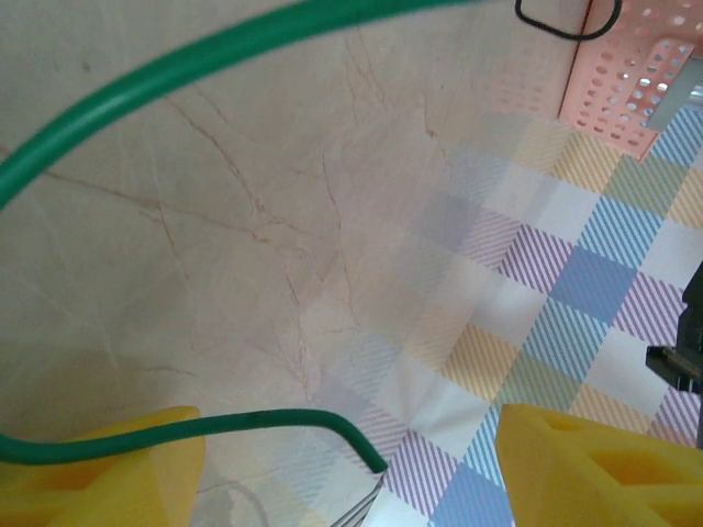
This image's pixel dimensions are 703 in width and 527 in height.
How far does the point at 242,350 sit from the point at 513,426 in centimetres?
6.8

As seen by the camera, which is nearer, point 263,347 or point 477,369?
point 263,347

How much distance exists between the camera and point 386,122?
124mm

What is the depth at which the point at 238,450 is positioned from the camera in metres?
0.14

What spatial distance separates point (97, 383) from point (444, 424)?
0.60m

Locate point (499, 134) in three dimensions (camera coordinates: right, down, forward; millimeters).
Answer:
(88, -74, 244)

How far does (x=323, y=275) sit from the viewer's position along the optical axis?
0.442 feet

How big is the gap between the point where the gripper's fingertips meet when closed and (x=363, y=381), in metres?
0.15

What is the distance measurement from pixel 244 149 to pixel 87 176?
0.03 meters

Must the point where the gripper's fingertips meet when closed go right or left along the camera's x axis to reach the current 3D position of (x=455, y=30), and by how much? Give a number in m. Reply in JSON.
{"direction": "right", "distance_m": 0.034}

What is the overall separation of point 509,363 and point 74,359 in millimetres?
616

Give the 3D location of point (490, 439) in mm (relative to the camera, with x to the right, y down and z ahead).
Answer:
(198, 239, 585)

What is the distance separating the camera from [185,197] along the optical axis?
0.07m

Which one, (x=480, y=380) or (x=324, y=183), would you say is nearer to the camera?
(x=324, y=183)

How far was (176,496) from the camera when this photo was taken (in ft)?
0.27

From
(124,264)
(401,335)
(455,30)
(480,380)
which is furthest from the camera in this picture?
(480,380)

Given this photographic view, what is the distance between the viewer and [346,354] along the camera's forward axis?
7.53 inches

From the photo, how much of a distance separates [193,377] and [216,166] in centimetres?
5.1

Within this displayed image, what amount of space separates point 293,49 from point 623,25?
0.31 metres

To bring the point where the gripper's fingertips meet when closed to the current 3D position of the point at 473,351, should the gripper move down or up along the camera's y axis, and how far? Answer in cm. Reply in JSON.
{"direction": "down", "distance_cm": 9.1}

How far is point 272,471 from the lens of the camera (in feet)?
0.59

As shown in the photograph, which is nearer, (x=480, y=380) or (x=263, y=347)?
(x=263, y=347)

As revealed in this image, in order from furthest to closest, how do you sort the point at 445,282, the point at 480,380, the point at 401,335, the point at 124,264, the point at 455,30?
the point at 480,380 → the point at 445,282 → the point at 401,335 → the point at 455,30 → the point at 124,264

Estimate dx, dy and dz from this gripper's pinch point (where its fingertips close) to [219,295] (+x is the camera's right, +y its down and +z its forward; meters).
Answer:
(-0.028, -0.028, 0.002)

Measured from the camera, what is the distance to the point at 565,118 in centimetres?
40.4

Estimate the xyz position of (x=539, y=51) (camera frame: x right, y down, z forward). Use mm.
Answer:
(108, -119, 238)

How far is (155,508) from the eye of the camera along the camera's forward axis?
7.3 cm
